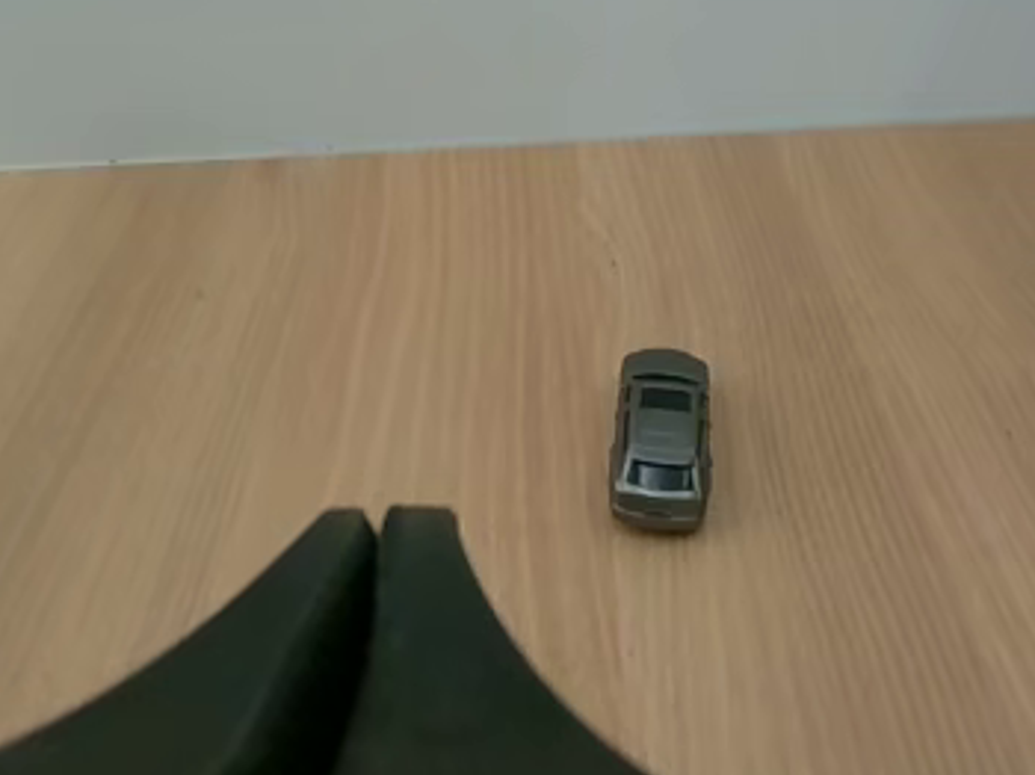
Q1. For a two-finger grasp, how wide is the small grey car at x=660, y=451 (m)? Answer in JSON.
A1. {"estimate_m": 0.025}

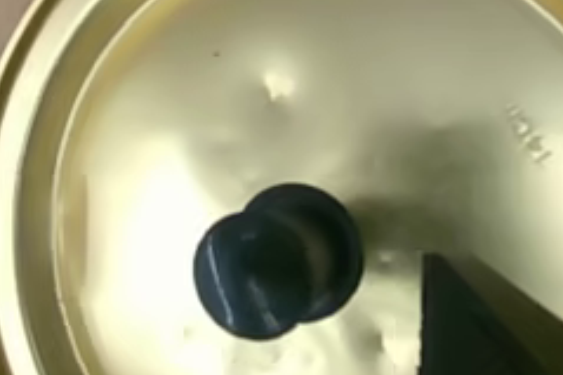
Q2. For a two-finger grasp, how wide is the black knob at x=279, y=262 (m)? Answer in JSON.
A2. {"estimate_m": 0.032}

